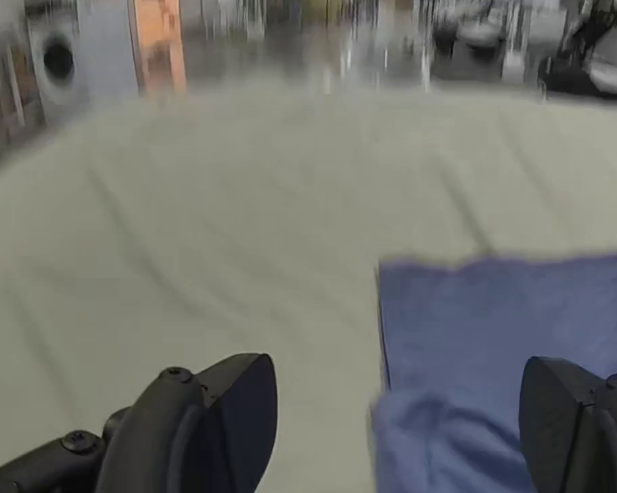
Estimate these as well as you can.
Input: What's the camera depth reading for the point at (458,435)?
Output: 8.7 inches
Input: Tell me the distance between the point at (243,15) and the point at (583,220).
Output: 270.8 inches
Input: So how far away from us is the point at (583,220) in this picture?
Output: 15.0 inches
Input: So how far away from us is the point at (71,310) in this picture?
Output: 13.6 inches
Input: Find the distance between the point at (557,331) and the camera.
Output: 10.6 inches
Input: how far is it the point at (71,310) to the point at (186,324)
Output: 5.3 inches
Input: Judging from the image, how far is the point at (458,435) from the point at (557,331)?
Output: 5.1 inches
